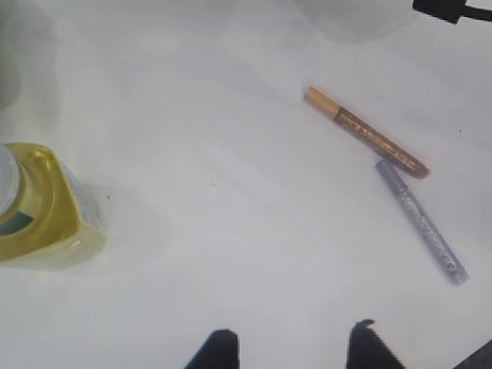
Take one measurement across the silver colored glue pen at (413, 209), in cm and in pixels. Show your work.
Physical span ≈ 12.9 cm
Opposite edges: (381, 161), (463, 283)
Span in the image = √((463 - 381)² + (283 - 161)²) = 147 px
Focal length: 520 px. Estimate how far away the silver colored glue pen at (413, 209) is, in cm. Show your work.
Depth = focal length · physical span / span in the image = 520 · 12.9 / 147 = 45.6 cm
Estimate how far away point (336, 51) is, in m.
0.468
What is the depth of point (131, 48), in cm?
43.2
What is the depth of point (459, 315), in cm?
46.5
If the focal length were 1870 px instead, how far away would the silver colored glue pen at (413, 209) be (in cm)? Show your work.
Depth = focal length · physical span / span in the image = 1870 · 12.9 / 147 = 164.1 cm
